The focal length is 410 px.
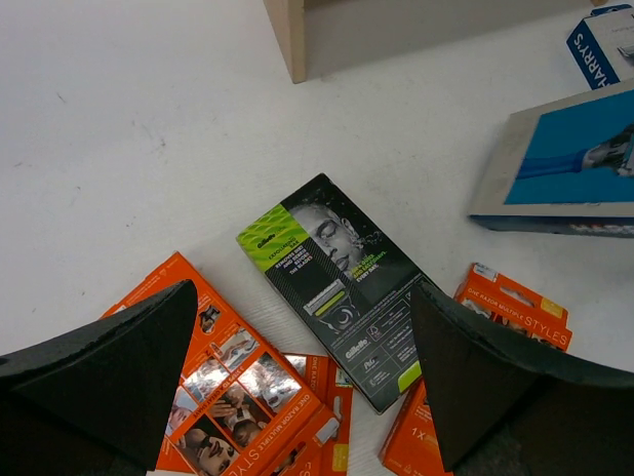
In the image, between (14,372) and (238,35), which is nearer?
(14,372)

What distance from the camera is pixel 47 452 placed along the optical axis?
67mm

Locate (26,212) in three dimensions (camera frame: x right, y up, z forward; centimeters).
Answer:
(-29.3, 2.5, 40.3)

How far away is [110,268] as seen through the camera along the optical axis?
0.386 meters

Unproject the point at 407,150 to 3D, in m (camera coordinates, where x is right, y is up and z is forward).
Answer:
(0.096, 0.093, 0.429)

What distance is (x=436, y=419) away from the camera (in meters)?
0.117

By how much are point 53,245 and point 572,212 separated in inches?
17.92

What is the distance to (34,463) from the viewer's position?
6.6 cm

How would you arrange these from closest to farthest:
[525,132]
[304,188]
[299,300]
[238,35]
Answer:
[299,300], [304,188], [525,132], [238,35]

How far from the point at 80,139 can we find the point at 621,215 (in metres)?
0.488

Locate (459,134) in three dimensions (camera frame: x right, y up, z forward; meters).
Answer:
(0.153, 0.111, 0.435)

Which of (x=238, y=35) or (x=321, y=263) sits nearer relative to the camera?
(x=321, y=263)

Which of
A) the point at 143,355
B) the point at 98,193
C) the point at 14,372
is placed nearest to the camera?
the point at 14,372

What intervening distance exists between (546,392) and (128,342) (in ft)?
0.285

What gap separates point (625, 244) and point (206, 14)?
52.5 cm

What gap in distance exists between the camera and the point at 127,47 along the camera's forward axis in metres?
0.467

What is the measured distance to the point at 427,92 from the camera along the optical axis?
45.1cm

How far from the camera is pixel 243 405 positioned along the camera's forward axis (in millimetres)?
302

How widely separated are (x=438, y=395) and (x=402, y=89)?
1.319 ft

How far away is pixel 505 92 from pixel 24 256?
534 mm

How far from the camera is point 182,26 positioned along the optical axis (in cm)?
47.7

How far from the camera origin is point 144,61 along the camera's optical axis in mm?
461
